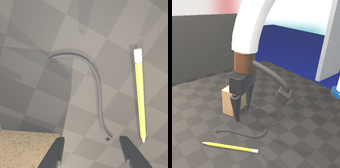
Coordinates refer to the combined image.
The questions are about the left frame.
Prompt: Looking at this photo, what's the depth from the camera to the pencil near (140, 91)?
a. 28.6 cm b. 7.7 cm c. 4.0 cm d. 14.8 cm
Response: d

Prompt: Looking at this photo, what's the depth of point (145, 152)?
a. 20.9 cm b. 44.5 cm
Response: a

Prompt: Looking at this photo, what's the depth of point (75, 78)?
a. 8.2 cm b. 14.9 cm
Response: b

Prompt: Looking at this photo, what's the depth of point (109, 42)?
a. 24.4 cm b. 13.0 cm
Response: b

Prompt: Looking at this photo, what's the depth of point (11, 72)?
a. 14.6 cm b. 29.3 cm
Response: a

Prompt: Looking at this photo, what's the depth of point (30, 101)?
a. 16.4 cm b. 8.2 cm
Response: a

